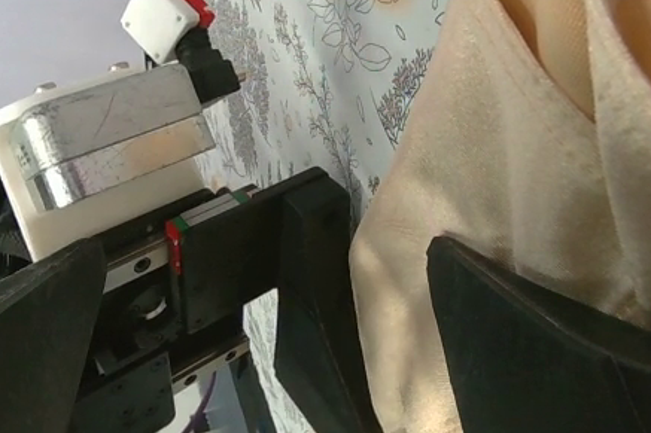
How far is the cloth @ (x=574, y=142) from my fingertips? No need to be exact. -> 8 cm.
